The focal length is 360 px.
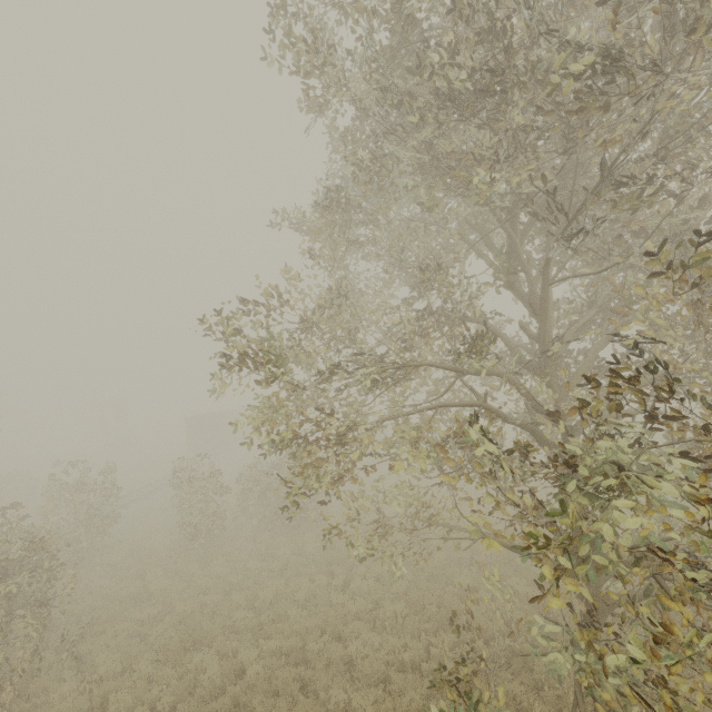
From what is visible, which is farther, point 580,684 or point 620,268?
point 620,268

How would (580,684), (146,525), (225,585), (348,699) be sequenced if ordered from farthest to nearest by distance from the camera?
1. (146,525)
2. (225,585)
3. (348,699)
4. (580,684)

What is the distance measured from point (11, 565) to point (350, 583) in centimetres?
979

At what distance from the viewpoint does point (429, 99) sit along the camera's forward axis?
471 cm

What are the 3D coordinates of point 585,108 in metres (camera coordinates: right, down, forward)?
(2.48, -2.67, 3.84)

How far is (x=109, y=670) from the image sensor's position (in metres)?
8.80

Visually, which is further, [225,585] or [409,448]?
[225,585]

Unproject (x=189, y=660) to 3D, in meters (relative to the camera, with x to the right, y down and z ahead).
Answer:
(-4.20, 7.68, 8.98)

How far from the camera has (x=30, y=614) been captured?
874cm

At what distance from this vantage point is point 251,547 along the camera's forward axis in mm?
15586

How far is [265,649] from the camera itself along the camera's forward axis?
923cm

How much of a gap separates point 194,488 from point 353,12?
16142 mm

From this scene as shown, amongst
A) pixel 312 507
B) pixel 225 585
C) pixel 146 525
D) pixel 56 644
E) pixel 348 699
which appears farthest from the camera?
pixel 146 525

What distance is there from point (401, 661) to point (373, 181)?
11065mm

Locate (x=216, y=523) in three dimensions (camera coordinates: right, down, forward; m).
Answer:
(-6.04, 7.24, 15.39)

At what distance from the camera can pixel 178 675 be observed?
28.8ft

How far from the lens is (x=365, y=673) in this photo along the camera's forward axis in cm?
803

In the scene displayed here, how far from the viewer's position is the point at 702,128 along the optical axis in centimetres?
429

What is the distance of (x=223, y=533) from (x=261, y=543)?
2399 millimetres

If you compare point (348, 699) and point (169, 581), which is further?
point (169, 581)

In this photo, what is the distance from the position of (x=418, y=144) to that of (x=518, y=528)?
14.9 metres

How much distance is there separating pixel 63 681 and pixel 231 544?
728cm

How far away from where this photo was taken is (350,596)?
11328 mm
